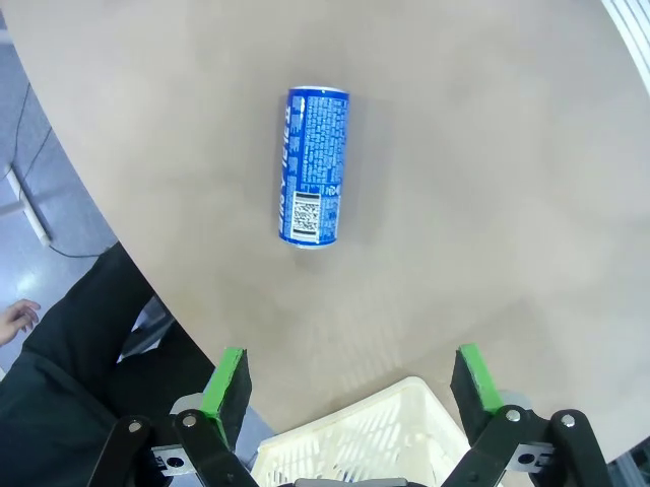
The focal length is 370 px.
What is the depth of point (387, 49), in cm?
28.9
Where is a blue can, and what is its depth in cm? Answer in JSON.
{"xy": [317, 109], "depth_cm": 27.0}
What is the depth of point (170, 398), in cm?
72.4
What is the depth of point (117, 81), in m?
0.33
